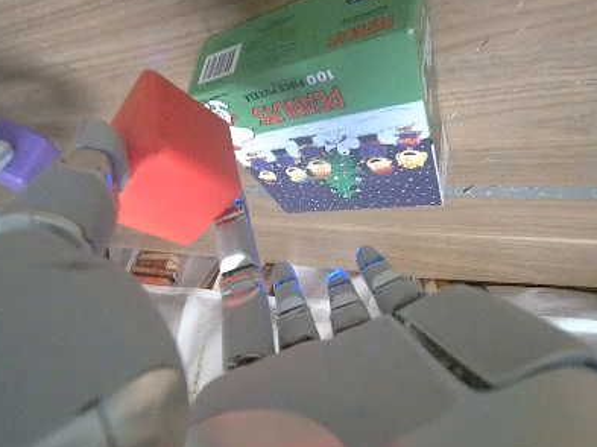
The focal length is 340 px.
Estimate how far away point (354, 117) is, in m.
0.215
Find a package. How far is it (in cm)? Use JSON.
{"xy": [313, 76], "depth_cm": 19.4}
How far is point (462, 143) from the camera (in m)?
0.288
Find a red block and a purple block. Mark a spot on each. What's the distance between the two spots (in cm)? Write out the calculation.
Red block: at (184, 178), depth: about 13.5 cm
Purple block: at (37, 154), depth: about 26.9 cm
Offset across the image: about 16.4 cm
Depth offset = 26.9 - 13.5 = 13.4 cm
Distance = sqrt(offset across the image^2 + depth offset^2) = sqrt(16.4^2 + 13.4^2) = 21.2 cm
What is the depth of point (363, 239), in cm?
49.6
